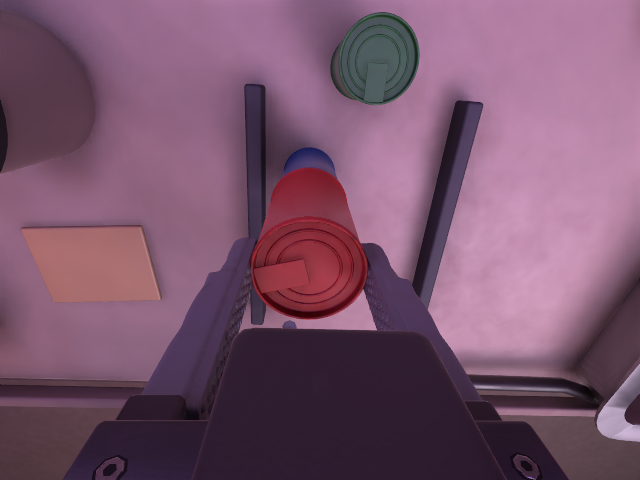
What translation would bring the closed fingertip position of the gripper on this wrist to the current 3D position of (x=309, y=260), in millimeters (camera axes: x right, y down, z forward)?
(1, 1, -24)

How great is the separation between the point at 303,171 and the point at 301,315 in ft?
0.315

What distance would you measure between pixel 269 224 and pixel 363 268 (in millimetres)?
48

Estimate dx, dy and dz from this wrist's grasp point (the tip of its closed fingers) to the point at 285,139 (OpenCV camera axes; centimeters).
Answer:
(-2.8, -10.8, 14.7)

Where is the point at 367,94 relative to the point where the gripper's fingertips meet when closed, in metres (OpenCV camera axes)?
(0.039, -0.108, 0.051)

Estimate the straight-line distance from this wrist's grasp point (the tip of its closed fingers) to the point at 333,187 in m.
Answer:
0.047

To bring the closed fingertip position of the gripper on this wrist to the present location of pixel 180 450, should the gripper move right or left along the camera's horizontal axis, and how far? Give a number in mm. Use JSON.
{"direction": "left", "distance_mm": 17}

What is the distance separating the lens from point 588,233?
1.222 ft

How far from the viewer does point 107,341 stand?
420 mm

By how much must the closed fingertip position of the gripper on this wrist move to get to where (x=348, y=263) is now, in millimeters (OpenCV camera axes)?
(19, 3, -22)

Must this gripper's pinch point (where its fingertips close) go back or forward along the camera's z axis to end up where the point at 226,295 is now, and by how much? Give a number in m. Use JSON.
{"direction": "back", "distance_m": 0.056}

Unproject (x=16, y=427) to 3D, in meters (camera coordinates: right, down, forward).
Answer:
(-1.682, 1.039, 1.756)

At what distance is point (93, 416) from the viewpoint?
1.737 meters

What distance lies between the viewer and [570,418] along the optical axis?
6.169 feet

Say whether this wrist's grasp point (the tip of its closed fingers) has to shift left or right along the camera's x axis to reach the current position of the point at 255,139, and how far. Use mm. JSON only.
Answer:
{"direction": "left", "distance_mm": 52}

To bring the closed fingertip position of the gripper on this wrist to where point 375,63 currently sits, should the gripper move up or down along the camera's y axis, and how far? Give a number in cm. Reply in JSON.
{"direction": "up", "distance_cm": 12.5}

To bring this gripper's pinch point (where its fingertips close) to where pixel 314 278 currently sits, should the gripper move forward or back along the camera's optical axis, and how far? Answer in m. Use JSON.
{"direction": "back", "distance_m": 0.019}

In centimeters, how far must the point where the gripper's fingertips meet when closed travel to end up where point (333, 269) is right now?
2.5

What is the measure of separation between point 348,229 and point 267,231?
3.5cm

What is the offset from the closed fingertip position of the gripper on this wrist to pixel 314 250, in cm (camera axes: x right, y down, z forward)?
(0.4, -0.3, -2.6)
